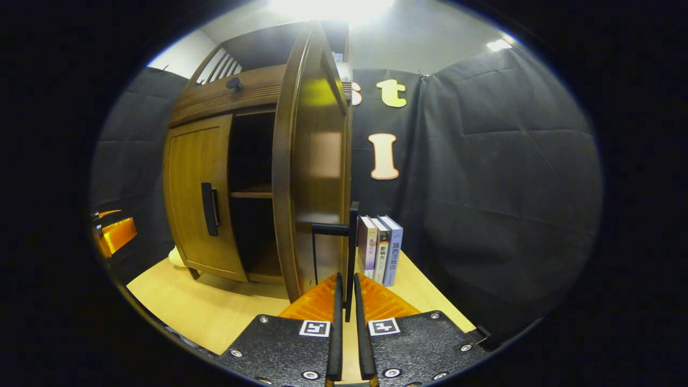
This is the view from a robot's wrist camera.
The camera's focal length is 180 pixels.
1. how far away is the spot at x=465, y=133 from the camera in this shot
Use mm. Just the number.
668
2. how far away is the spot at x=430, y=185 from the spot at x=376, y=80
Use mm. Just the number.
1042
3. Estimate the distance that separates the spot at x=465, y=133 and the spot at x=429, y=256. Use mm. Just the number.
806
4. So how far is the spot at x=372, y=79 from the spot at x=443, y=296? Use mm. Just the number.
1630
